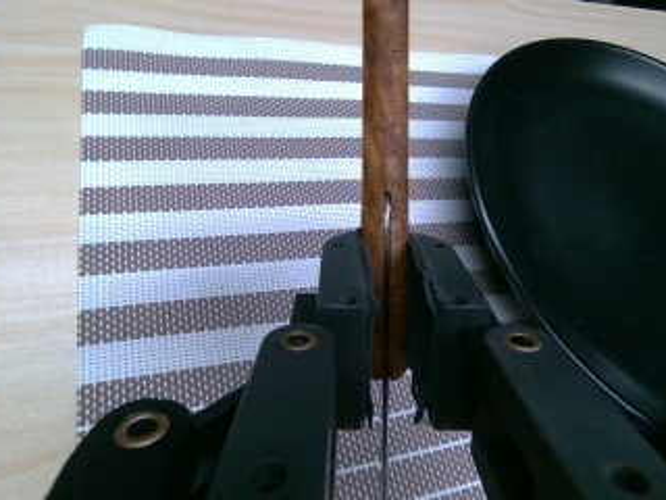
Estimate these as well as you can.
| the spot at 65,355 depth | 13.3 cm |
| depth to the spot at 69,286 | 14.2 cm |
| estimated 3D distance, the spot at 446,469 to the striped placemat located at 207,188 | 12.7 cm |
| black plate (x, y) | 633,209 |
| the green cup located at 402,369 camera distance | not found |
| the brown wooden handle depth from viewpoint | 9.4 cm |
